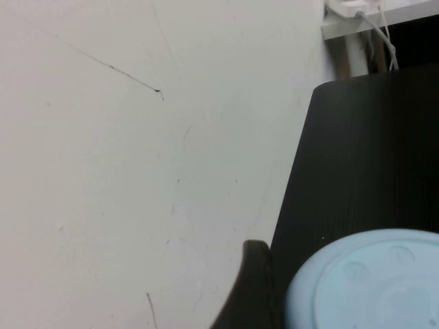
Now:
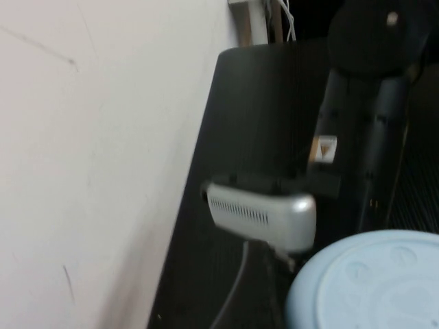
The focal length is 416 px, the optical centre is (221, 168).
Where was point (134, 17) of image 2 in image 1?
[222, 52]
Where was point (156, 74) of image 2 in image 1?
[245, 106]
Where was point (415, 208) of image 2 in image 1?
out of view
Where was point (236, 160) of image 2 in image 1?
[331, 192]
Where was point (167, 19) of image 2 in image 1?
[256, 54]
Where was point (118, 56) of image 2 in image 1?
[205, 88]
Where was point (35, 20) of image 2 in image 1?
[124, 53]
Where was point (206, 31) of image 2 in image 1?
[300, 66]
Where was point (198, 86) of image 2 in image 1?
[291, 119]
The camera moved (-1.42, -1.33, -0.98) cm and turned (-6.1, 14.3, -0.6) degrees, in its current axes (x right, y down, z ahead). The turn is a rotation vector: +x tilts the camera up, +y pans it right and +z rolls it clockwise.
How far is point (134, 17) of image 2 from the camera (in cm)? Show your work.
Same point in image 1: (222, 52)
Lens distortion: small
With the camera's turn undone = (222, 52) rotated by (6.1, -14.3, 0.6) degrees = (116, -3)
Shift in y = -3 − 17 = -20 px
Pixels from centre = -3 − 168 = -171 px
Depth = (focal length × move down − pixels from centre × move ahead) ÷ shift = (416 × (-1.33) − (-171) × (-0.98)) ÷ (-20) = (-553.28 − 167.58) ÷ (-20) = -720.86 ÷ (-20) = 36.0 cm
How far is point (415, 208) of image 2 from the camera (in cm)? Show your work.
Same point in image 1: out of view, so can't triangulate
Depth ≈ 42.3 cm
